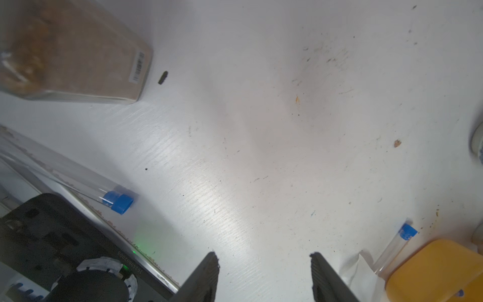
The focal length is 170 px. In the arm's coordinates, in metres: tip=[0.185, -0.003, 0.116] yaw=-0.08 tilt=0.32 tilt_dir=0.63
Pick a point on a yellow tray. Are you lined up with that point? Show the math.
Yellow tray: pixel (431, 266)
Where the gripper would land: (231, 182)
Error right in the image ≈ 0.302 m
Error up in the image ≈ -0.144 m
Image right, in the arm's axes = (cos(yaw), sin(yaw)) = (cos(-0.08), sin(-0.08)) = (0.997, -0.080)
Image up, in the arm's axes = (-sin(yaw), cos(yaw)) = (0.080, 0.997)
Move = error right × image right + error up × image up = 0.302 × (0.997, -0.080) + (-0.144) × (0.080, 0.997) = (0.290, -0.168) m
New position = tip + move = (0.185, -0.003) + (0.290, -0.168) = (0.475, -0.171) m
Length of the move = √(0.290² + (-0.168)²) = 0.335 m
Lined up (within 0.02 m)? 0.335 ≥ 0.02, so no
